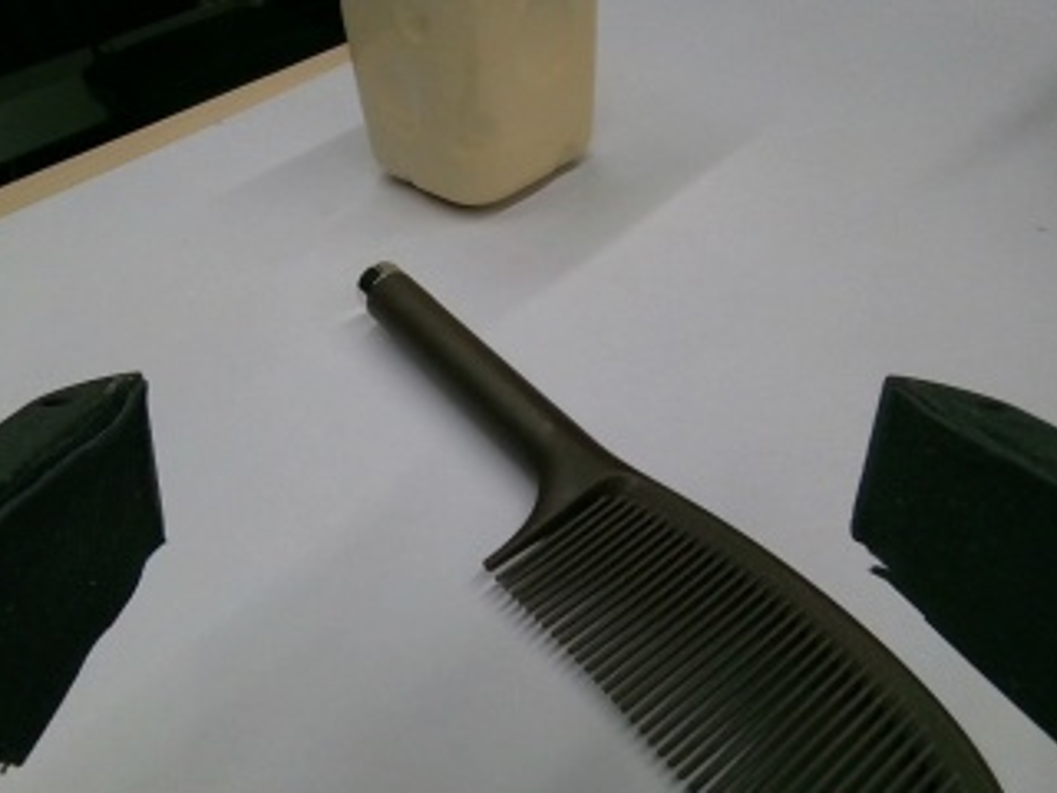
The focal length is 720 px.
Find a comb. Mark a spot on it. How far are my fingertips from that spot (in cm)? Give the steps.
Where the fingertips would meet: pixel (520, 409), depth ≈ 11.2 cm
Comb: pixel (682, 596), depth ≈ 16.0 cm
Ahead = object depth - fingertip depth = 16.0 - 11.2 = 4.8 cm
Right of the fingertips ≈ 4.1 cm
Down from the fingertips ≈ 4.3 cm
Total distance = sqrt(ahead^2 + right^2 + down^2) = sqrt(4.8^2 + 4.1^2 + 4.3^2) = 7.6 cm
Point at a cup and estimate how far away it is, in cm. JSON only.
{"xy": [473, 90], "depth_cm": 26.3}
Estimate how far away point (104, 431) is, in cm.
8.1
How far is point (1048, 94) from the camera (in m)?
0.327
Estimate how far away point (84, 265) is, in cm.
31.0
